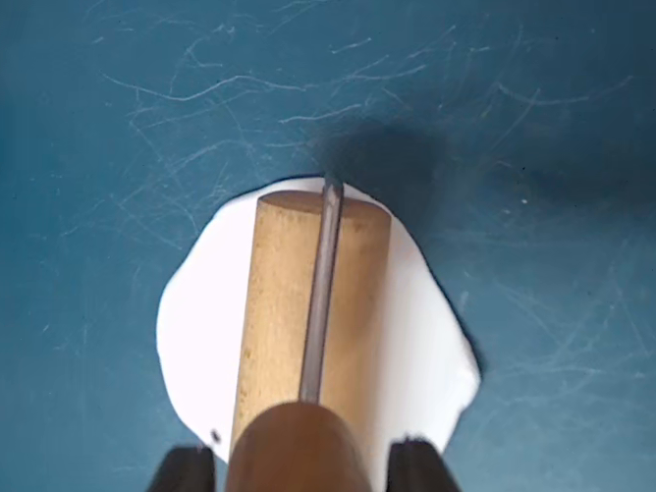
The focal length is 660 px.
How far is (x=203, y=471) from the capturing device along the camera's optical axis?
8.0cm

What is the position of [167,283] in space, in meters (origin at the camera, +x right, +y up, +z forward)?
(-0.060, -0.011, 0.247)

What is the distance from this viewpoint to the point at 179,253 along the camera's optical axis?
0.802 feet

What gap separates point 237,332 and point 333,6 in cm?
10.4

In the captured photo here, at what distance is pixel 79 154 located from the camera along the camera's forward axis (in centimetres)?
26.2

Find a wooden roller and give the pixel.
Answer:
(310, 296)

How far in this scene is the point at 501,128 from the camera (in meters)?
0.195

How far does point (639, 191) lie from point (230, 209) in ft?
0.406

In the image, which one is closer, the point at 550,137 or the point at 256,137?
the point at 550,137

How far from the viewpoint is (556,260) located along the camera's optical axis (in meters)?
0.193

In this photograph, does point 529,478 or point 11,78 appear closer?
point 529,478

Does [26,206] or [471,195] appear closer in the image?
[471,195]

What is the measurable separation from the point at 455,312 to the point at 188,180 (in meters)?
0.104

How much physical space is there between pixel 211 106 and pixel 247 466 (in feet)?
0.531

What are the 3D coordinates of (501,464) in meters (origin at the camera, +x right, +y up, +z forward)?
(0.049, -0.056, 0.205)

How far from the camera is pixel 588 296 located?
19.1 centimetres

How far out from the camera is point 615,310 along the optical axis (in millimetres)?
189

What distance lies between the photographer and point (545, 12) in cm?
18.7
